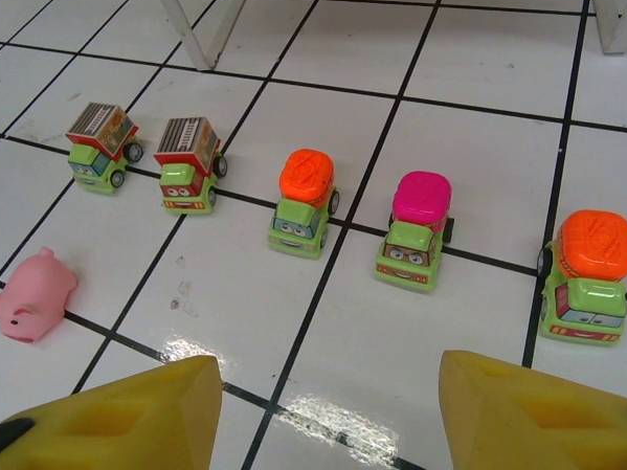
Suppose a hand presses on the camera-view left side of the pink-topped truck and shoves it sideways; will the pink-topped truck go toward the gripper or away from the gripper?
away from the gripper
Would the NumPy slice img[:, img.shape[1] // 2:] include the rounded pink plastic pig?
no
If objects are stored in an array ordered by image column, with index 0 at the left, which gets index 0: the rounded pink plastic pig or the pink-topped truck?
the rounded pink plastic pig
